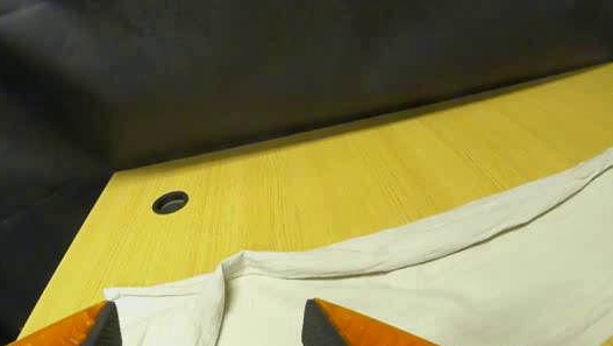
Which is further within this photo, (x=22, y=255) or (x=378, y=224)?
(x=22, y=255)

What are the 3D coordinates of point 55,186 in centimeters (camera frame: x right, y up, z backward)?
(-40.8, -3.4, -51.1)

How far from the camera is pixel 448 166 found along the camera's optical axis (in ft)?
1.456

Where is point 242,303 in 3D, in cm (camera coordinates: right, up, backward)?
(-4.9, -12.8, -29.9)

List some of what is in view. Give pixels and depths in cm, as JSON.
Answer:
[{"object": "yellow wooden table", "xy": [351, 169], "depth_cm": 48.7}, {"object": "black cloth wall", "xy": [189, 35], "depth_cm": 42.3}]

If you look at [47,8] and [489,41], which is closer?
[47,8]

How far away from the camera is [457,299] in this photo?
0.257 m

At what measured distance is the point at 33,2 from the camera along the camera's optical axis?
1.096ft

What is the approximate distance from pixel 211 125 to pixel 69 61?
231 mm

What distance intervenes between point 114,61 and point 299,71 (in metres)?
0.252

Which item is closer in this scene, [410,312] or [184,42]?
[410,312]

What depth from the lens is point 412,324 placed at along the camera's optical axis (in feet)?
0.808

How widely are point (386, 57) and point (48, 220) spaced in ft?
2.089

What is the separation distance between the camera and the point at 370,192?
0.432m

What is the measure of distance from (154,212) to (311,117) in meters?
0.277

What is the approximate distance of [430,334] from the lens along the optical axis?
23.3cm

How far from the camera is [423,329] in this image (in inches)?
9.45

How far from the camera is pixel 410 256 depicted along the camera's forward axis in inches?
12.12
